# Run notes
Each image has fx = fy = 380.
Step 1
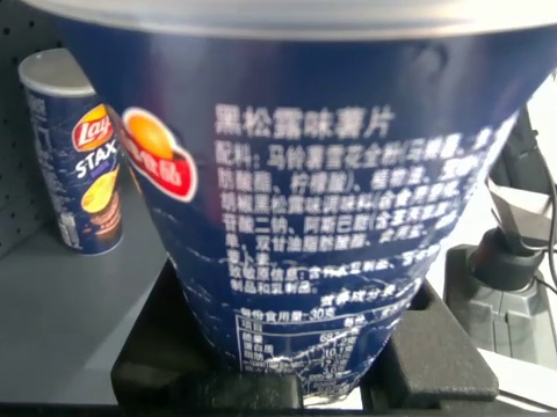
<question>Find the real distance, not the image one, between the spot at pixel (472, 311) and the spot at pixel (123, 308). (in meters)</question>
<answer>0.390 m</answer>
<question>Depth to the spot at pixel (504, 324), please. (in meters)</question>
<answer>0.452 m</answer>
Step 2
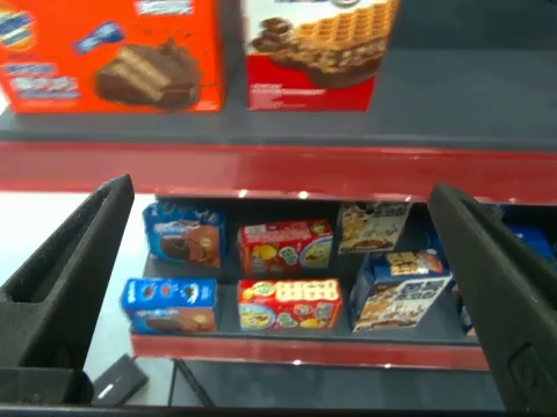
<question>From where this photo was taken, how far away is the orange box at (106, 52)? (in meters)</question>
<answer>0.256 m</answer>
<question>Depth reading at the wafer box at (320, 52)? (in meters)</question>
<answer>0.268 m</answer>
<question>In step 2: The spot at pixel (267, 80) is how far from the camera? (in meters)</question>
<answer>0.282 m</answer>
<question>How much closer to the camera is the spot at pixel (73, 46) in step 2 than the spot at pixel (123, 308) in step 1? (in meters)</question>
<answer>0.127 m</answer>
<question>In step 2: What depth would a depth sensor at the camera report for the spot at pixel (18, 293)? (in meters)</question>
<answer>0.077 m</answer>
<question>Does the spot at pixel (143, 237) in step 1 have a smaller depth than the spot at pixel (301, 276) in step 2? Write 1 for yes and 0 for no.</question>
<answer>1</answer>
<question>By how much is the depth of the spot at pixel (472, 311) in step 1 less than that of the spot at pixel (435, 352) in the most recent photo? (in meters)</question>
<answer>0.122 m</answer>
